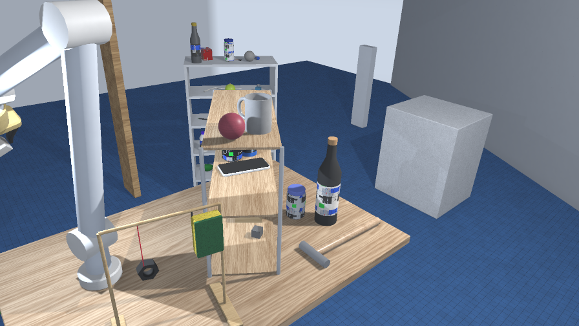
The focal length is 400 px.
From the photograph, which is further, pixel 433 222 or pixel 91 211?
pixel 433 222

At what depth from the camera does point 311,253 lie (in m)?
1.164

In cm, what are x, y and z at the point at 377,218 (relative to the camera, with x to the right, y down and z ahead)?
(29.5, 18.7, 132.9)

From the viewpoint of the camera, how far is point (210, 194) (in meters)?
1.103

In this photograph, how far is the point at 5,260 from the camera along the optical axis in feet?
3.684

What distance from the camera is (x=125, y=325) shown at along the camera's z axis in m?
0.927

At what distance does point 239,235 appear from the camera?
1255 mm

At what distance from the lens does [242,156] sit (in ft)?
4.280

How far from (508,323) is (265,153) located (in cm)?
156.9

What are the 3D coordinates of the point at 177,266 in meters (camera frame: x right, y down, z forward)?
(-0.317, 0.293, 1.124)

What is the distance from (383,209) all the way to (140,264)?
2263 millimetres

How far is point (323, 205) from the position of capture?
1292 mm

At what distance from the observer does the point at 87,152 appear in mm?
849

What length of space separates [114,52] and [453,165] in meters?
2.269

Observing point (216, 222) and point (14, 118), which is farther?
point (14, 118)

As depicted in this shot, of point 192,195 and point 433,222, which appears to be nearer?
point 192,195

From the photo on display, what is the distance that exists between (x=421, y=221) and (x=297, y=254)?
1798 mm
